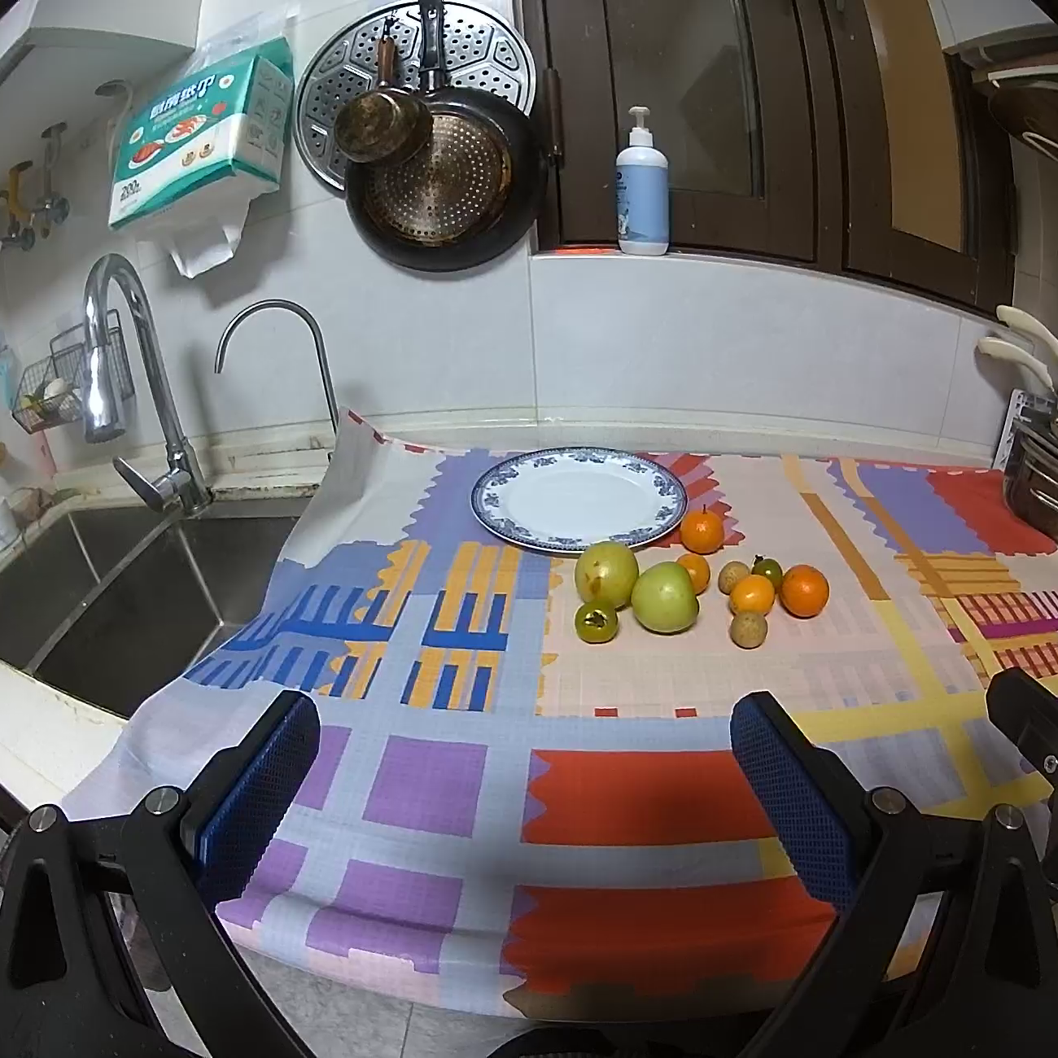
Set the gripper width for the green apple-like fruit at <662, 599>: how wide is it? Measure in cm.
4.8 centimeters
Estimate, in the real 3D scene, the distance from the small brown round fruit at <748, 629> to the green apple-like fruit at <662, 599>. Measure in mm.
66 millimeters
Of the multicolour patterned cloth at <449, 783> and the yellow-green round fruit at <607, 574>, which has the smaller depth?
the multicolour patterned cloth
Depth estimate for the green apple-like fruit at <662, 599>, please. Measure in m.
0.327 meters
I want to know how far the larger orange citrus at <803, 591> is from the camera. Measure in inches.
13.2 inches
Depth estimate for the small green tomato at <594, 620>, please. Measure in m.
0.338 meters
